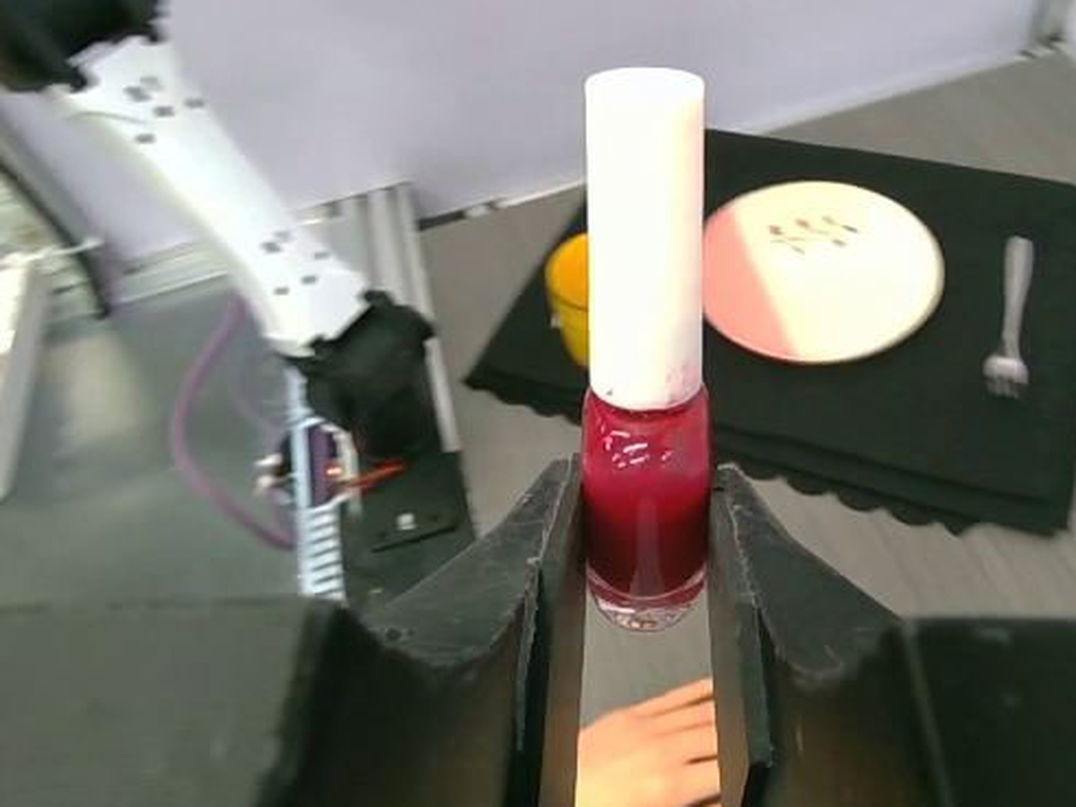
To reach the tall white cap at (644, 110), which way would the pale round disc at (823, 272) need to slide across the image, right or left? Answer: left
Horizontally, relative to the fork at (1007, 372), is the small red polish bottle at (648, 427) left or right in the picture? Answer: left
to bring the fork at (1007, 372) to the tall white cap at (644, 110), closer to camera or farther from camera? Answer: closer
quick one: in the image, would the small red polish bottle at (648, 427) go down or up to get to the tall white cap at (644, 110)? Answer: up
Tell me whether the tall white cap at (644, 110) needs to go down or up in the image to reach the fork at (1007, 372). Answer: down
